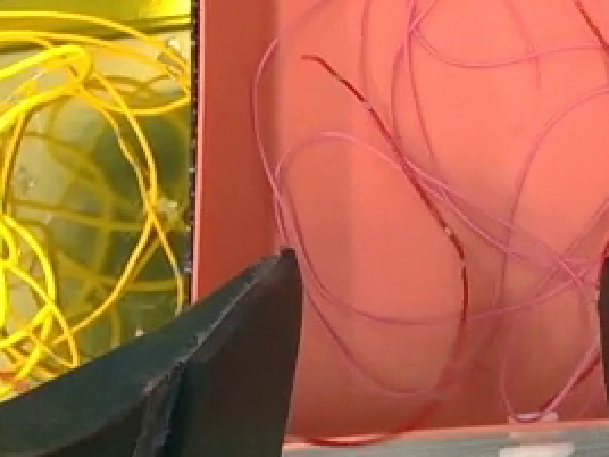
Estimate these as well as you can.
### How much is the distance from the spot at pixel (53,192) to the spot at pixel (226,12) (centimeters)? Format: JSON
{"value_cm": 10.3}

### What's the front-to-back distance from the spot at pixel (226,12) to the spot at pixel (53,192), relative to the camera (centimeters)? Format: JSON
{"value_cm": 5.7}

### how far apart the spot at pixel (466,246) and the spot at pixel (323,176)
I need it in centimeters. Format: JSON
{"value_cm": 5.7}

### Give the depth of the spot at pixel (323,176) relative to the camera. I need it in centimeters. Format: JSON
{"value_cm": 31.7}

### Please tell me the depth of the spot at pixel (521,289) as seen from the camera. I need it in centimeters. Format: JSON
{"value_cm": 28.7}

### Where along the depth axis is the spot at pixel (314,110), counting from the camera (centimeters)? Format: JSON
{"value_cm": 32.2}

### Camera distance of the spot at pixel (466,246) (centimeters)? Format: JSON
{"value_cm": 29.6}

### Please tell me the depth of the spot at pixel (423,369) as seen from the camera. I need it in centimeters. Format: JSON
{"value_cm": 29.4}

